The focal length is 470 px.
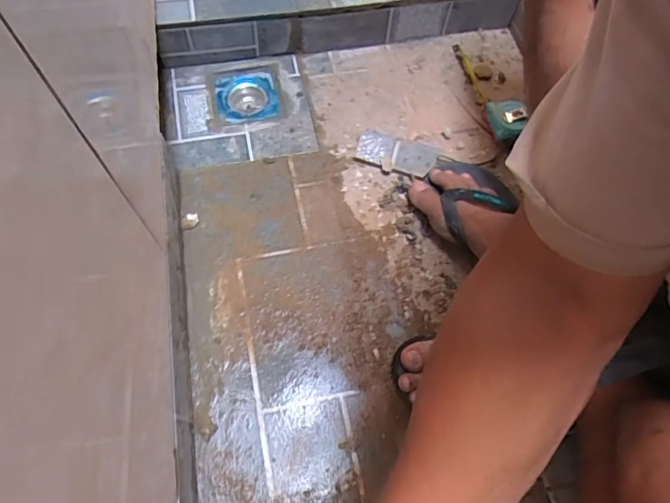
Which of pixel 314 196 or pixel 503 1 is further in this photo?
pixel 503 1

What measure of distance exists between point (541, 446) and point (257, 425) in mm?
339

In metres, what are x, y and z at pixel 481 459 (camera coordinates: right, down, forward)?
(0.091, 0.130, 0.290)

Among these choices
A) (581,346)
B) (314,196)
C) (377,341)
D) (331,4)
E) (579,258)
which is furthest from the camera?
(331,4)

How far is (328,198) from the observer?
2.227ft

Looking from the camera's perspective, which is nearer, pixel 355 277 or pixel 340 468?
pixel 340 468

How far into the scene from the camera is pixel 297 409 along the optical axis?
550 millimetres

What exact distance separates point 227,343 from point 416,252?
280 mm

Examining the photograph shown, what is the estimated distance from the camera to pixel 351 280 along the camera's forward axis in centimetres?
62.5

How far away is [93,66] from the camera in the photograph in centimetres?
71.9

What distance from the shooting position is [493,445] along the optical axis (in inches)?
11.38

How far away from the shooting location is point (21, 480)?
203 millimetres

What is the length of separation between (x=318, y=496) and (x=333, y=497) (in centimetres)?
1.7

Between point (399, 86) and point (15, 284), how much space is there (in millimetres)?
682

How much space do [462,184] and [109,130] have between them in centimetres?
53.5

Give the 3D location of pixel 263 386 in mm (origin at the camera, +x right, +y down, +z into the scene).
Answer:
(-85, 162, 558)

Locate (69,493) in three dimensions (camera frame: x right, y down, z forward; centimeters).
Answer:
(-14.0, 12.7, 24.5)

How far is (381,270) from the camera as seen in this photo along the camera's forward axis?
0.633 metres

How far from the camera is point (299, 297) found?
60.8 cm

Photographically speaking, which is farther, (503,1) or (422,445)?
(503,1)

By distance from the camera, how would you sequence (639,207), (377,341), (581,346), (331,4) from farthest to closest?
(331,4) → (377,341) → (581,346) → (639,207)

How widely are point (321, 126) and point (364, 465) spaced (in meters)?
0.489

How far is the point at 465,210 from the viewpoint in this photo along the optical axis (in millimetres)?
597
